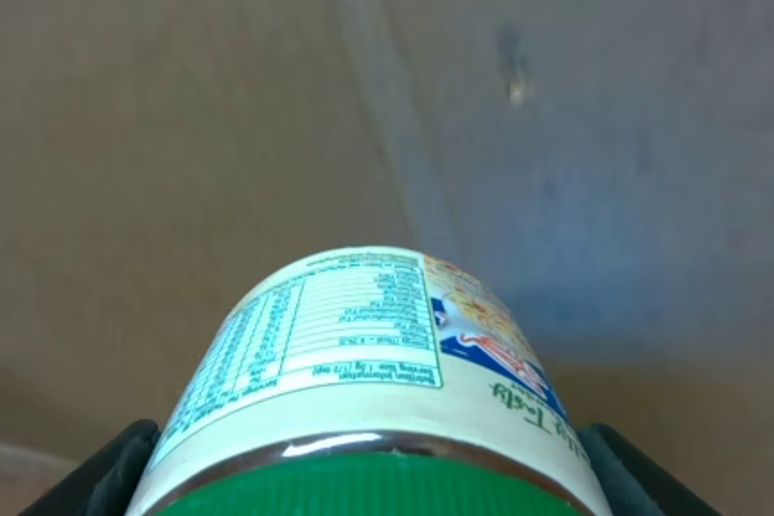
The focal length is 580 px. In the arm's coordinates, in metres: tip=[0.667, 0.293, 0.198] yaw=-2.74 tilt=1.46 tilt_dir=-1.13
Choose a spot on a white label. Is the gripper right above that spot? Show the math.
White label: pixel (369, 344)
Where the gripper would land: (388, 454)
Offset right in the picture ≈ 0.005 m (measured parallel to the ground, though from here the point appears left of the landing spot)
Offset up in the picture ≈ -0.002 m
Picture right, in the arm's axes = (cos(yaw), sin(yaw)) = (cos(-2.74), sin(-2.74)) = (-0.920, -0.391)
Picture up, in the arm's axes = (-sin(yaw), cos(yaw)) = (0.391, -0.920)
Move = offset right * picture right + offset up * picture up = 0.005 * (-0.920, -0.391) + (-0.002) * (0.391, -0.920) = (-0.005, 0.000) m
New position = tip + move = (0.667, 0.293) + (-0.005, 0.000) = (0.662, 0.293) m
Distance to move = sqrt((-0.005)^2 + 0.000^2) = 0.005 m
Lined up (within 0.02 m)? 0.005 < 0.02, so yes
